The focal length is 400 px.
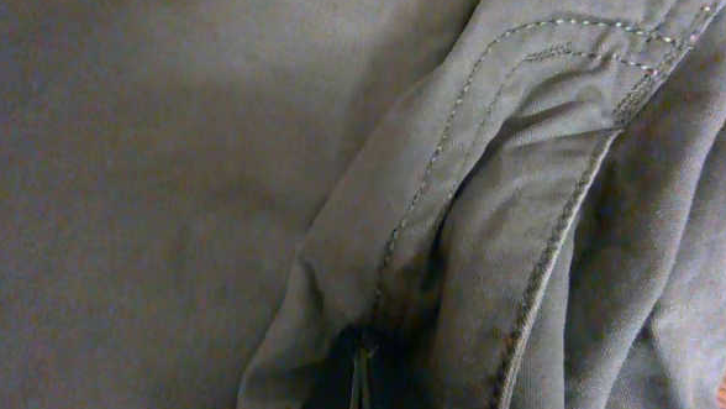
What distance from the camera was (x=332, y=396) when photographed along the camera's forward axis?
6.3 centimetres

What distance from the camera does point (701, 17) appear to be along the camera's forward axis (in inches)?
5.01

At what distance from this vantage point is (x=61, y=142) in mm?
113

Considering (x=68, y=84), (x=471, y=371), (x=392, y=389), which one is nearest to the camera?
(x=392, y=389)

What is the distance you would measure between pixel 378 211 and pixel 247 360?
53mm

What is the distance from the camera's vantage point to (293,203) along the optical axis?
0.379ft

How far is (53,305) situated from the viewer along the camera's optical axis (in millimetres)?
106

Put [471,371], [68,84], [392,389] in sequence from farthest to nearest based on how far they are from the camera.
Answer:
[68,84]
[471,371]
[392,389]

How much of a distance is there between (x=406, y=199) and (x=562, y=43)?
7.2cm

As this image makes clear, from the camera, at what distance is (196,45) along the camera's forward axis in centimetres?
12.3

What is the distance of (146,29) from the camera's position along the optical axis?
0.400ft

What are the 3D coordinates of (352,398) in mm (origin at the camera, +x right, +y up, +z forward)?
(-2, -31, 64)

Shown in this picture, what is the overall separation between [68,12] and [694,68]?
19.4 centimetres

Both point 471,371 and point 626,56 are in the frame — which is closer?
point 471,371

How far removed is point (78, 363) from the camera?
0.105 meters

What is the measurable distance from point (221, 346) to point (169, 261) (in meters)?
0.028

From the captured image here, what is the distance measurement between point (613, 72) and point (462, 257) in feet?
0.259

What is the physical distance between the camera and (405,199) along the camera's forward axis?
4.21 inches

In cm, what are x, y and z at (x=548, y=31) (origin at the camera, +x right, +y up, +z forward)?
(5.8, 5.4, 12.3)

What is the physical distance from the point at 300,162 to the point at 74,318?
0.074m

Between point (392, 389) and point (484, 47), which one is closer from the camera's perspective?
point (392, 389)

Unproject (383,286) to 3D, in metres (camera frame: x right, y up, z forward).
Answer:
(0.005, -0.021, 0.104)

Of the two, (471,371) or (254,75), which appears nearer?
(471,371)
